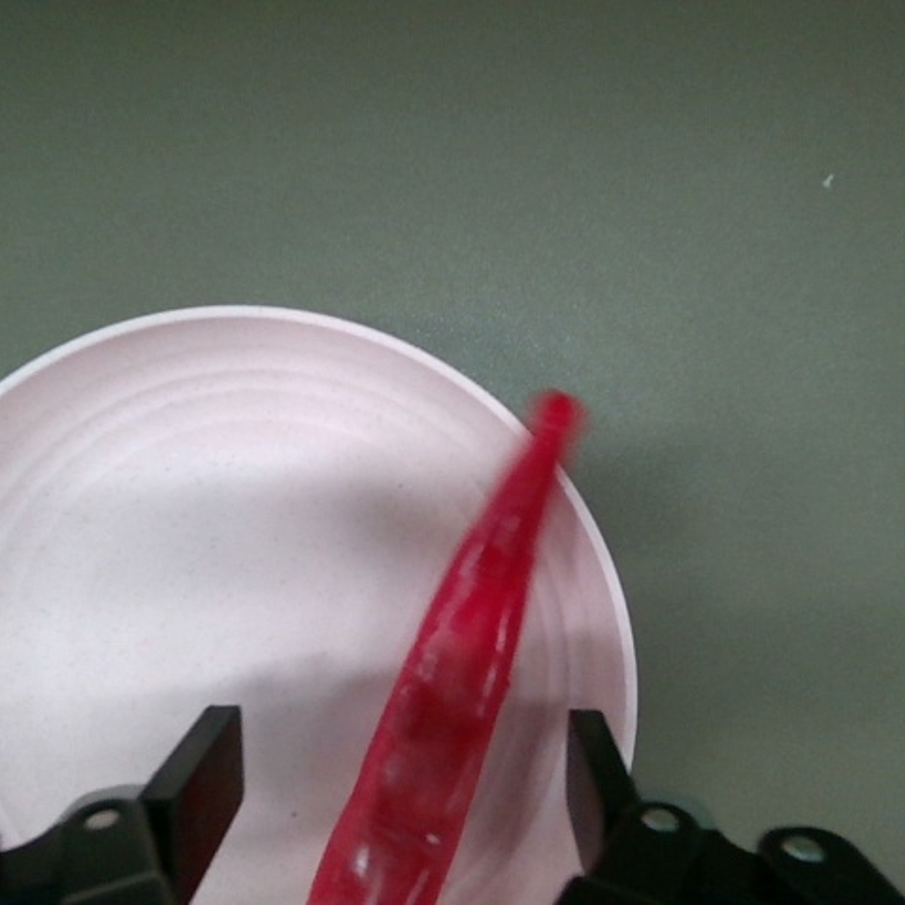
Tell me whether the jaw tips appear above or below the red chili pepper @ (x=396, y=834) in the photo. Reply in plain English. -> The jaw tips appear above the red chili pepper @ (x=396, y=834) in the photo.
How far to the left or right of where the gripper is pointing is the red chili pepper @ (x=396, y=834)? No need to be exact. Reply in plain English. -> I'd say 3 mm left.
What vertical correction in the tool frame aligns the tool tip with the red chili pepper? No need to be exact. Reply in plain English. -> The red chili pepper is 34 mm down.
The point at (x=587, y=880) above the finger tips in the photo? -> No.
